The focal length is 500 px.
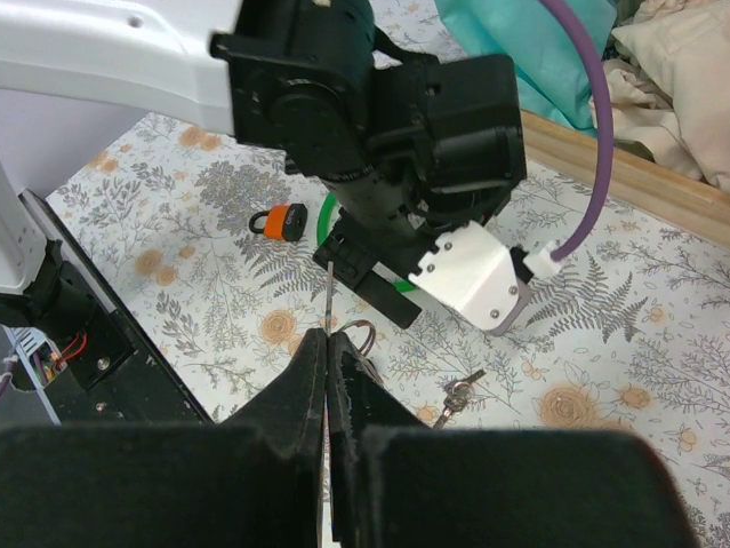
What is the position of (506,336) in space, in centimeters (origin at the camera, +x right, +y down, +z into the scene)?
(13.2, 5.9, 47.3)

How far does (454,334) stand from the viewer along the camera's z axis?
484 millimetres

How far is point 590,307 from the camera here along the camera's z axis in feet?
1.546

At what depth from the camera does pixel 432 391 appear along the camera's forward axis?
0.461m

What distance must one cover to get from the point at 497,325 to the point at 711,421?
0.678 feet

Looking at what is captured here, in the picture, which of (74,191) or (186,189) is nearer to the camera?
(186,189)

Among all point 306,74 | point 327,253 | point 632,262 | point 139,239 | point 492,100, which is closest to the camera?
point 306,74

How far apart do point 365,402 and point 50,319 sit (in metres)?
0.561

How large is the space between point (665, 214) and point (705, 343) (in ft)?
0.424

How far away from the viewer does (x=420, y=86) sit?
25.8cm

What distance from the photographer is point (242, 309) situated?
54.9 cm

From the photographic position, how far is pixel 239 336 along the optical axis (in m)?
0.533

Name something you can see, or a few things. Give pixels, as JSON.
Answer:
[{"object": "thin silver key", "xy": [328, 299]}]

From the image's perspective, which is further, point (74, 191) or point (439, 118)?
point (74, 191)

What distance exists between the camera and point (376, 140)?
0.842 ft

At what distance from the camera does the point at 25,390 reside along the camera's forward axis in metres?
0.555

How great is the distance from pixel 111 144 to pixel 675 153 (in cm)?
74.8

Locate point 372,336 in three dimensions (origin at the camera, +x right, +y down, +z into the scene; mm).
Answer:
(7, 63, 500)
